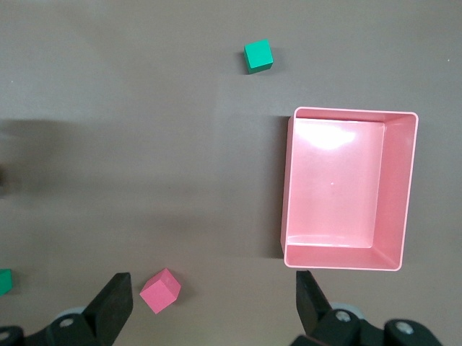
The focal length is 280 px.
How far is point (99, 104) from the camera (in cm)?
62.6
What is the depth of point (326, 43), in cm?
61.0
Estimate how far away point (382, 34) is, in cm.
60.7
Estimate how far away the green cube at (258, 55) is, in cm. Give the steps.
Actual size ≈ 5.6 cm
Opposite edges: (245, 60), (271, 52)
Apparent size = sqrt((271 - 245)^2 + (60 - 52)^2) = 27 px
Distance = focal length * actual size / apparent size = 280 * 5.6 / 27 = 58.1 cm
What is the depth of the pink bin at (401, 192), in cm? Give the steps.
Actual size ≈ 32.4 cm
Opposite edges: (343, 268), (353, 109)
Apparent size = sqrt((353 - 343)^2 + (268 - 109)^2) = 159 px
Distance = focal length * actual size / apparent size = 280 * 32.4 / 159 = 57.1 cm
